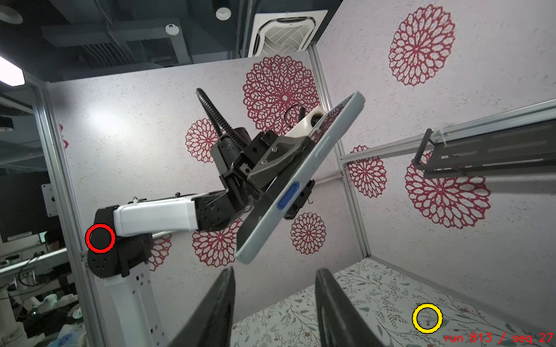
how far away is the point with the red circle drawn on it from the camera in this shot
~14.3 inches
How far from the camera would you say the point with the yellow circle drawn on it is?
~19.4 inches
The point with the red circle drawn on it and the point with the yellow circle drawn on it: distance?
~30.0 inches
